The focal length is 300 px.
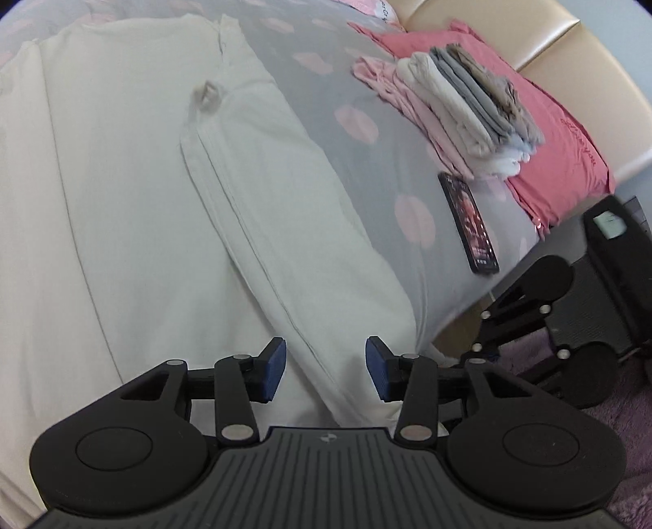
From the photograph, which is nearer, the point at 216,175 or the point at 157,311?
the point at 157,311

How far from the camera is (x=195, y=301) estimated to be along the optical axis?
0.568 feet

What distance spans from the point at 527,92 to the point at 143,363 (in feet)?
3.030

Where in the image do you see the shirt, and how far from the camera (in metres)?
(143, 228), 0.173 metres

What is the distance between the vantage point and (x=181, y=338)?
6.31 inches

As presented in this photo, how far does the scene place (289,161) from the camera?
0.257 m

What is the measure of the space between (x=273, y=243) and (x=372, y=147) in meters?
0.208

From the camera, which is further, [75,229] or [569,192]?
[569,192]

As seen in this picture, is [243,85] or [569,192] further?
[569,192]

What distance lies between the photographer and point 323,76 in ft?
1.260

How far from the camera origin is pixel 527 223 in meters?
0.556

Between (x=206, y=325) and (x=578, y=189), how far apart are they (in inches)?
32.47

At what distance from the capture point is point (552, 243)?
83.3 cm

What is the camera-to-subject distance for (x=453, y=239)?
359 millimetres

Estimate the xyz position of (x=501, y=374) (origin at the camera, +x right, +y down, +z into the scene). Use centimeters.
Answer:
(5.4, 3.3, 8.1)

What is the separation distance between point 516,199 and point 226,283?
636 millimetres

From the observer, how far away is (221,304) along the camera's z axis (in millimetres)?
182

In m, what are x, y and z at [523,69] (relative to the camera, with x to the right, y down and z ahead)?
(0.612, -0.631, 0.649)
